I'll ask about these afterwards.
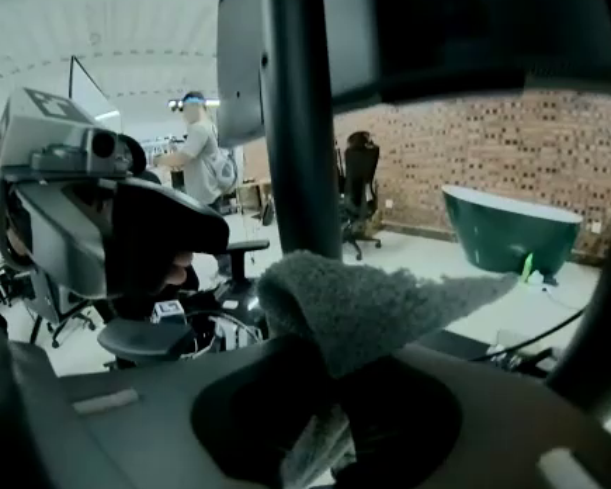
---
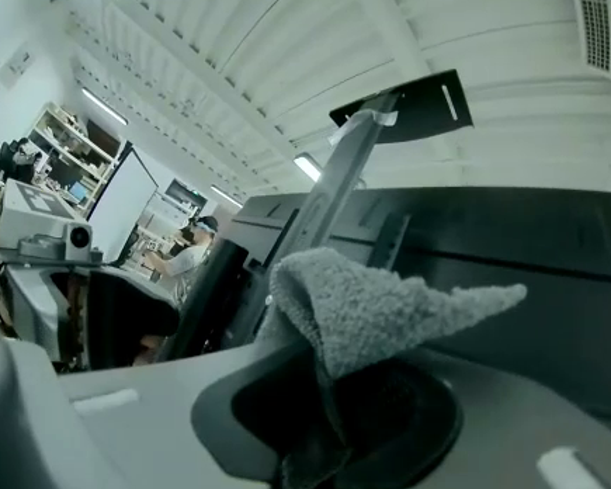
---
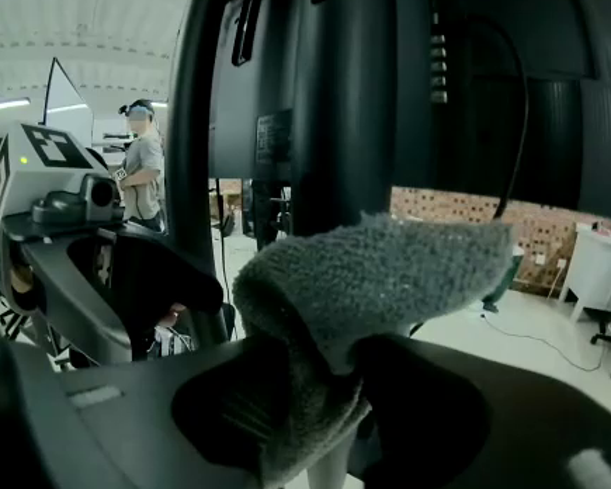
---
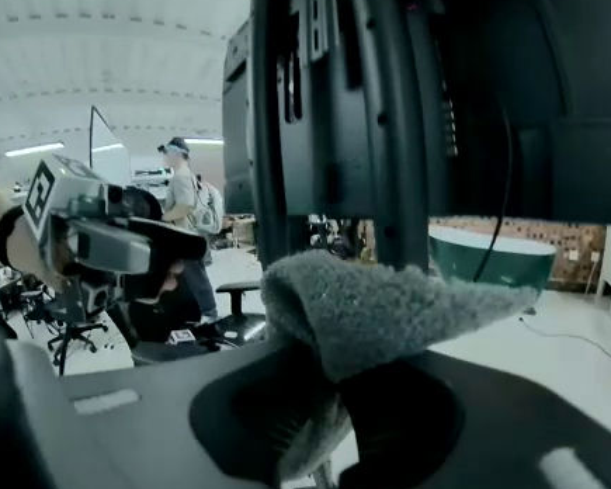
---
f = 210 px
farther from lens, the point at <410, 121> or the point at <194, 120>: the point at <194, 120>
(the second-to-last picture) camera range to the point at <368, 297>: 0.09 m
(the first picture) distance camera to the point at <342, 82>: 0.18 m
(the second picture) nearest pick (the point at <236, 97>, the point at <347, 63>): the point at <347, 63>
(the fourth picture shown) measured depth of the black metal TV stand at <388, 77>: 0.13 m
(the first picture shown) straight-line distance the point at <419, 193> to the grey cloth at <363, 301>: 2.69 m
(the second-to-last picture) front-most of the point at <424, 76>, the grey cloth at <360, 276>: the grey cloth at <360, 276>
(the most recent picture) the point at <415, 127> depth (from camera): 0.14 m
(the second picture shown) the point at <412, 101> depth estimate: 0.27 m
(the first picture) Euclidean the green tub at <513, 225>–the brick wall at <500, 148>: 0.92 m
